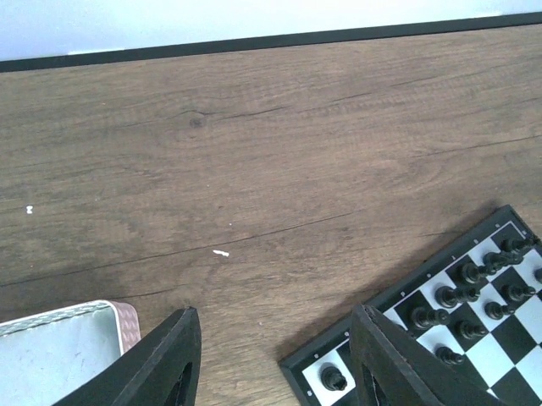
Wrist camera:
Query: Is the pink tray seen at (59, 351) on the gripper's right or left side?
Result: left
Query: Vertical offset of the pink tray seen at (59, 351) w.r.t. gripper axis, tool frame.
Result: 14.7 centimetres down
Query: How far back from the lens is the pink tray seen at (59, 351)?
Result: 26.5 centimetres
